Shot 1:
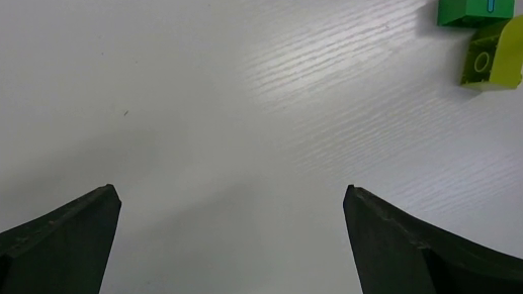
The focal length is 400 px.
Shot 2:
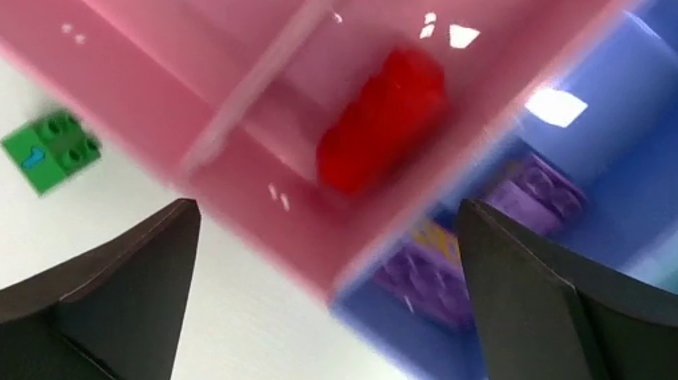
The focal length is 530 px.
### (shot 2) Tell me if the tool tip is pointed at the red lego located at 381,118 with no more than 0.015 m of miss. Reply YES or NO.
NO

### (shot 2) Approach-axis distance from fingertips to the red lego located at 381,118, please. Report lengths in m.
About 0.062 m

